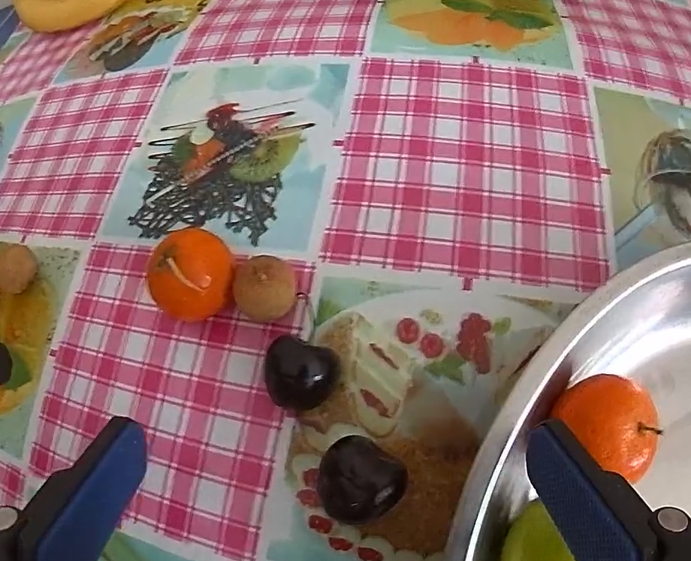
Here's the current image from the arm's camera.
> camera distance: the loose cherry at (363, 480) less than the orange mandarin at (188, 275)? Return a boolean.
True
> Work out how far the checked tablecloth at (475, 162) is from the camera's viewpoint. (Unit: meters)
The depth is 0.200 meters.
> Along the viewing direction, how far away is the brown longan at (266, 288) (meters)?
Close to 0.168 meters.
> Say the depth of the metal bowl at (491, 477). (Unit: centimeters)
Looks like 12.1 centimeters.
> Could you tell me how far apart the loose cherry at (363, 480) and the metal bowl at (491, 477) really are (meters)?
Roughly 0.040 meters in a straight line.
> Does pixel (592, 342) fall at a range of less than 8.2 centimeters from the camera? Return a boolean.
False
